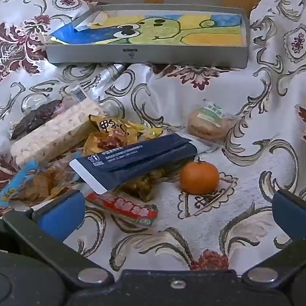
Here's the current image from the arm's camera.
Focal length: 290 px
[request] Pick the farther one: the mandarin located at 199,177 or the wrapped biscuit located at 208,123.
[reply] the wrapped biscuit
[request] how wide would u say the mandarin located at 199,177 is
[reply] 0.039 meters
[request] Tell me the distance from the viewpoint to the red packet located at 123,206.
[reply] 0.237 meters
